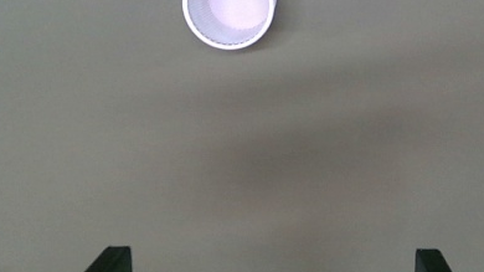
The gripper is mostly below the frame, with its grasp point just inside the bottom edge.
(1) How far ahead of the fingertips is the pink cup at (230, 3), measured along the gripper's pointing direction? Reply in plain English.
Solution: The fingertips would draw level with the pink cup at (230, 3) after a forward move of 41.3 cm.
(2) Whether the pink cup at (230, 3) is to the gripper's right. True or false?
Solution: False.
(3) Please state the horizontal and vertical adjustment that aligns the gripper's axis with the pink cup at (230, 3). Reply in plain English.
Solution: In the gripper frame, pointing the fingers straight at the pink cup at (230, 3) calls for a shift of 7.9 cm to the left and 11.4 cm up.
